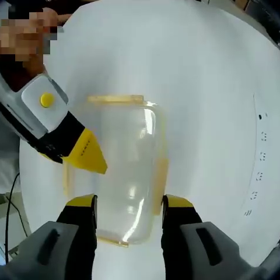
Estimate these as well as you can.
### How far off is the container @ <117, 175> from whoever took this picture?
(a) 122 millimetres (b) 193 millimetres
b

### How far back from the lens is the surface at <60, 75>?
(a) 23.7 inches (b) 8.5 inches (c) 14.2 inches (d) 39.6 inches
b

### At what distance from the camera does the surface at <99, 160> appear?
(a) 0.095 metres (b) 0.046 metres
a

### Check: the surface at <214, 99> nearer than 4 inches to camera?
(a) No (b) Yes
a

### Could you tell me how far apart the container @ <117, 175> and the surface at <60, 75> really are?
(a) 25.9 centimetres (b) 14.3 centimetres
a

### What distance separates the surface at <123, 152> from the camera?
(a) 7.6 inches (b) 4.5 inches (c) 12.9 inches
a

